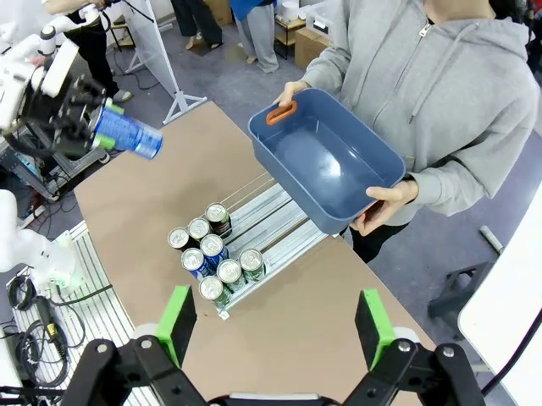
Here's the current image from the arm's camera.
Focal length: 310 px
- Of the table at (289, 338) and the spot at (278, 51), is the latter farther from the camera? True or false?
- True
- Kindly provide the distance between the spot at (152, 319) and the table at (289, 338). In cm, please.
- About 35.8cm
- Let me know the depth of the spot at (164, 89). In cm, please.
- About 233.2cm
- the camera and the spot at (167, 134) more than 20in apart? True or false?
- True
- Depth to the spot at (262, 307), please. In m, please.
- About 0.735m
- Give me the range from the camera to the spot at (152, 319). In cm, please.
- About 72.8cm
